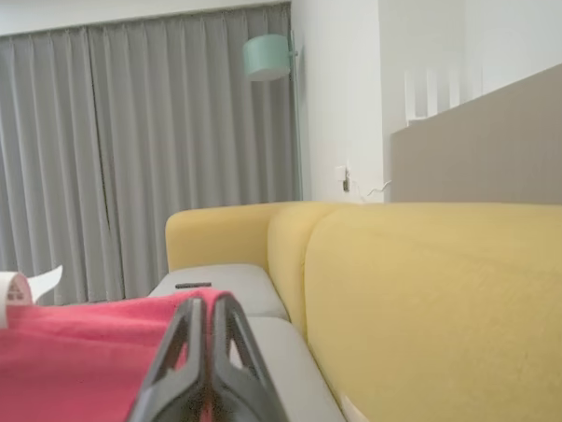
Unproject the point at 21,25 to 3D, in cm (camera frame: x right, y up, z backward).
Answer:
(-193.7, 140.2, -336.2)

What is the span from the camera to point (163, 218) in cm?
350.5

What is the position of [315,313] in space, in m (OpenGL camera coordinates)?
(0.089, -0.266, -1.202)

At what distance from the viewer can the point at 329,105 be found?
2.449 metres

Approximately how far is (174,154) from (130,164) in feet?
1.165

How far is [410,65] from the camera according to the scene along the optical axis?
1638mm

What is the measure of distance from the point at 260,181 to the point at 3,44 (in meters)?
2.235

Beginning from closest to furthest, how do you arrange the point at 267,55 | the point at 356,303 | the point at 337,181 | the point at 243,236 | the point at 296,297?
the point at 356,303 → the point at 296,297 → the point at 337,181 → the point at 243,236 → the point at 267,55

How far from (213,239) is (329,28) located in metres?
1.217

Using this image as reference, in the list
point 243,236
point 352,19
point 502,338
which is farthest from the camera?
point 243,236

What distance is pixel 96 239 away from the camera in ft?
11.280

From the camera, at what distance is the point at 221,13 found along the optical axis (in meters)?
3.579

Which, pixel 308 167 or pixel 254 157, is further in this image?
pixel 254 157

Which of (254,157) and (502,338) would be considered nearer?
(502,338)

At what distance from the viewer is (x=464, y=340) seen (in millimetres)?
439

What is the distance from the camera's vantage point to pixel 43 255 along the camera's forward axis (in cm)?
339.3

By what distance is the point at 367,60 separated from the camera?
1777mm

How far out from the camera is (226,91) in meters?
3.569

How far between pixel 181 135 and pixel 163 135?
13.6cm

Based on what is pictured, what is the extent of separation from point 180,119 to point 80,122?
0.770 metres

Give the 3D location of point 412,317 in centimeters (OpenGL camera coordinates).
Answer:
(15.3, -12.6, -55.9)

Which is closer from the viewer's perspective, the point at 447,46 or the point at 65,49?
the point at 447,46

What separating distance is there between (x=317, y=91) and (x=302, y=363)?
200.3 cm
